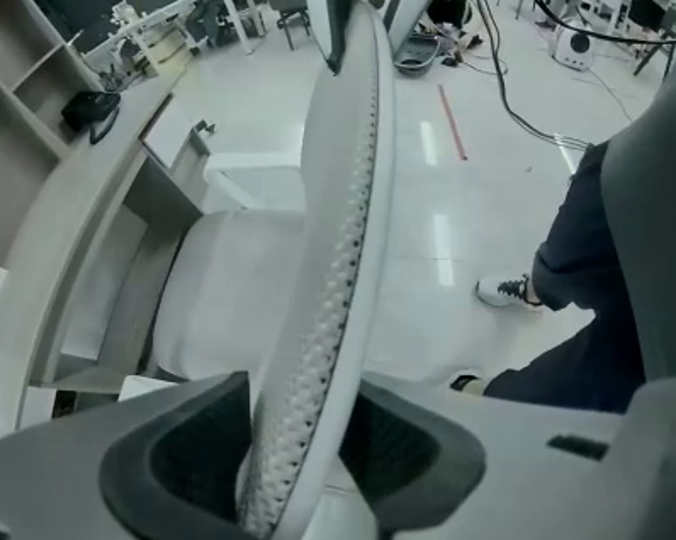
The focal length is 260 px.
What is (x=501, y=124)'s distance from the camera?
1.27m

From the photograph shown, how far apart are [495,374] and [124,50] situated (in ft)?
15.65

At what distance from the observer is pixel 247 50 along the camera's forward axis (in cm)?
199.6

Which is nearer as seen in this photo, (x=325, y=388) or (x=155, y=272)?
(x=325, y=388)

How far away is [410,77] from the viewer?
5.012 feet

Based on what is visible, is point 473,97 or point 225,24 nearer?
point 473,97

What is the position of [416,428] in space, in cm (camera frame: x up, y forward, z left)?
(-4.3, 6.6, -2.3)

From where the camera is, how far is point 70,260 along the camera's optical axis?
331mm

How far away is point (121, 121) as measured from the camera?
1.611 ft

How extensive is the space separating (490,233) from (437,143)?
565 millimetres

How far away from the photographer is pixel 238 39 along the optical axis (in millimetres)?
2279

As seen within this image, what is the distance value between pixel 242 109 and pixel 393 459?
2.09m

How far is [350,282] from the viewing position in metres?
0.09

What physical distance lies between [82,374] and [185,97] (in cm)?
249.9

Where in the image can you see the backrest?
[343, 228]

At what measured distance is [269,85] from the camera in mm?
1684

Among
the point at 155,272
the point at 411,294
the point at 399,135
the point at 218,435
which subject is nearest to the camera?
the point at 218,435

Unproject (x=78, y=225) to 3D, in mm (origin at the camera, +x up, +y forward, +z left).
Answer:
(83, 352, 518)
